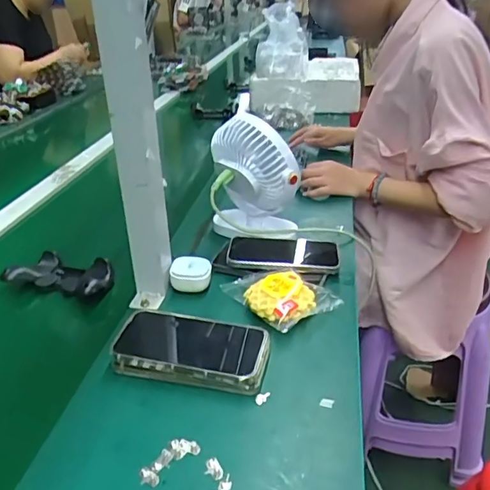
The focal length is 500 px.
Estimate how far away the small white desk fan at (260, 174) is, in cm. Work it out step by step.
Edges: (248, 94), (253, 230)
Actual span across the line of sight ≈ 20.7 cm
Span in the image = √((253 - 248)² + (230 - 94)²) = 136 px
Distance = focal length × actual span / span in the image = 500 × 20.7 / 136 = 76.1 cm
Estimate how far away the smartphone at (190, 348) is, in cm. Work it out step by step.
Edges: (115, 338), (267, 363)
Actual span across the line of sight ≈ 17.0 cm
Span in the image = √((267 - 115)² + (363 - 338)²) = 154 px
Distance = focal length × actual span / span in the image = 500 × 17.0 / 154 = 55.2 cm
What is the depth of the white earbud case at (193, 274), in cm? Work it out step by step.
Edges: (169, 274), (211, 274)
Actual span across the line of sight ≈ 5.7 cm
Span in the image = 211 - 169 = 42 px
Distance = focal length × actual span / span in the image = 500 × 5.7 / 42 = 67.9 cm
